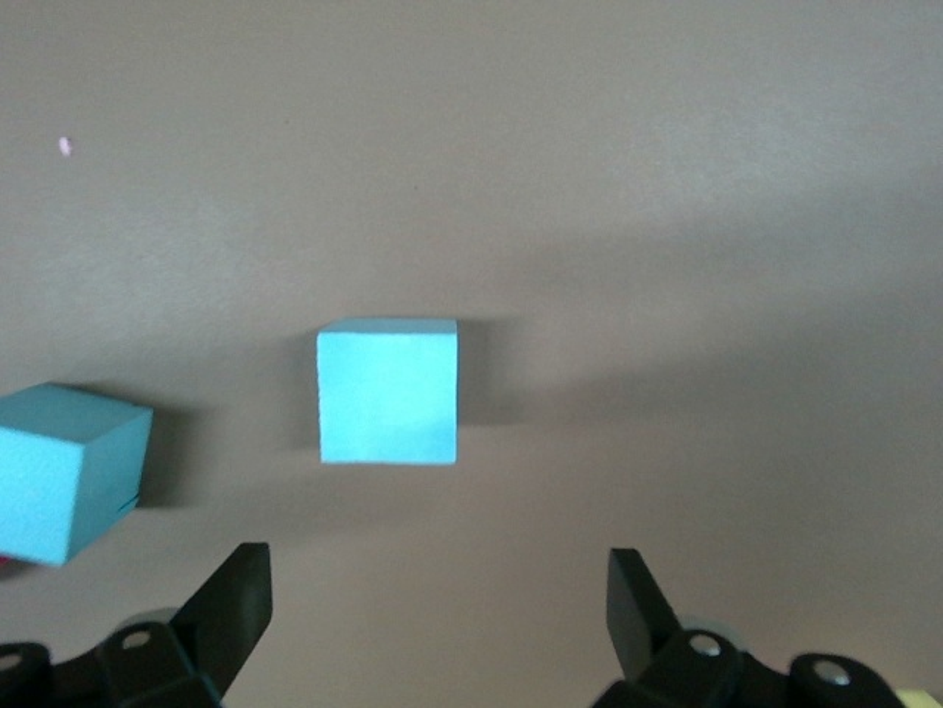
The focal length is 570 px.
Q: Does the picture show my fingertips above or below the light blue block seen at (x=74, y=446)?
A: Below.
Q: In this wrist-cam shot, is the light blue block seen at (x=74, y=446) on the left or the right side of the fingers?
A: Left.
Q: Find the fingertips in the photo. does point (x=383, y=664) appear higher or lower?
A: Lower.
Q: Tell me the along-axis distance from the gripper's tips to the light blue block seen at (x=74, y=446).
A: 8.6 cm.
